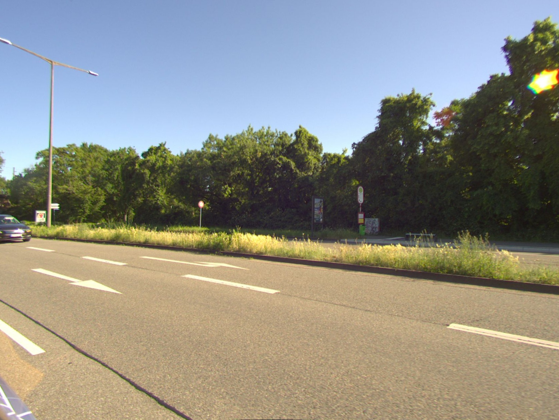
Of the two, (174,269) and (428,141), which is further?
(428,141)

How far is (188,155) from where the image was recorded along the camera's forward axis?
4406cm

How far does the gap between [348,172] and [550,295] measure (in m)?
25.2

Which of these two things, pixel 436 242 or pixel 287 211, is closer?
pixel 436 242

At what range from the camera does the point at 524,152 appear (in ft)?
72.0

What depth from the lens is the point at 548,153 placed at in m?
21.1

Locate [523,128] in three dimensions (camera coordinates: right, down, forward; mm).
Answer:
(18410, -5966, 26615)

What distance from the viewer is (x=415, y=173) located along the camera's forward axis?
28759 millimetres

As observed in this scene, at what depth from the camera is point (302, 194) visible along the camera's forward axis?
37651mm

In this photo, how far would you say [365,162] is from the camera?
2960 centimetres

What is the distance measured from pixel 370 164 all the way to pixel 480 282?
23.5m

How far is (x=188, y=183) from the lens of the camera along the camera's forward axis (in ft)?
128

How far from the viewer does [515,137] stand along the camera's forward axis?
22.6m

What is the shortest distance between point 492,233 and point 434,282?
19.5 m

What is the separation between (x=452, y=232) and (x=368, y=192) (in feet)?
24.9

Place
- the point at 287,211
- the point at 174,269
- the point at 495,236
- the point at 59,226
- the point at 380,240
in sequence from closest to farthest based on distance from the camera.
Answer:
the point at 174,269 → the point at 495,236 → the point at 380,240 → the point at 287,211 → the point at 59,226

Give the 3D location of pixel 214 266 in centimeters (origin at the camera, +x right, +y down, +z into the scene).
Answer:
(-224, 187, 1195)

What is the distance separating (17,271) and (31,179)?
3206 inches

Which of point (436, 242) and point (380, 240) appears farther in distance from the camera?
point (380, 240)

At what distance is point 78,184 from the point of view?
67.2 metres

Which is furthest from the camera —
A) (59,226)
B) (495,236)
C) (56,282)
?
(59,226)

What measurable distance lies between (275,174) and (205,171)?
298 inches

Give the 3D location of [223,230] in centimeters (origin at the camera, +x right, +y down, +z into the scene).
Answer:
(-661, 235, 4111)
